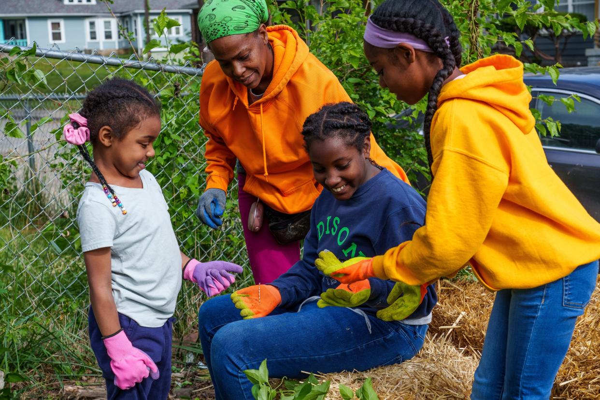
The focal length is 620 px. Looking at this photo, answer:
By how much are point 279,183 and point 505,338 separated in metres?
1.24

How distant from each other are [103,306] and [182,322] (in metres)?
1.68

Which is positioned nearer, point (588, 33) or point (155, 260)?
point (155, 260)

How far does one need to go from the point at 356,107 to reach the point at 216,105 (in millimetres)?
719

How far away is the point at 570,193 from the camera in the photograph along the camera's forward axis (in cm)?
189

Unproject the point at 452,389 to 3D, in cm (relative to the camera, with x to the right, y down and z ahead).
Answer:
(57, 71, 233)

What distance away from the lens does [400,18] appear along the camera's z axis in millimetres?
1840

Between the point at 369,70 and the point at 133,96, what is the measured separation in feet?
6.49

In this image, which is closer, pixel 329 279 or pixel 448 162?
pixel 448 162

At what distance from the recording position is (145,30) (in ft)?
20.1

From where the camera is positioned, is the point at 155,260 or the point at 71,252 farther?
the point at 71,252

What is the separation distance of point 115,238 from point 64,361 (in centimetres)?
151

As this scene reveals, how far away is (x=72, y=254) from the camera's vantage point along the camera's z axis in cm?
411

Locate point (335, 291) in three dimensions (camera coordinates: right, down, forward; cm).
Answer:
(12, 32, 215)

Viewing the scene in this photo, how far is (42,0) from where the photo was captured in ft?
152

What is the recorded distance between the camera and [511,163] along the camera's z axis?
171cm

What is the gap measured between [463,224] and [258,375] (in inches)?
30.7

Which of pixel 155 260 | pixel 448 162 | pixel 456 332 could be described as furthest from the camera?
pixel 456 332

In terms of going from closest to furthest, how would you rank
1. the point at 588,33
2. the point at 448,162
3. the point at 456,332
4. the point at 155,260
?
the point at 448,162, the point at 155,260, the point at 456,332, the point at 588,33

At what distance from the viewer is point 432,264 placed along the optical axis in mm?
1747

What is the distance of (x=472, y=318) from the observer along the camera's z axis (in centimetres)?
295

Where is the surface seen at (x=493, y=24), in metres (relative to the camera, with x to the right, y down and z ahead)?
(1.18, -1.07, 3.79)

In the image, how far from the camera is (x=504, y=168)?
5.50 feet
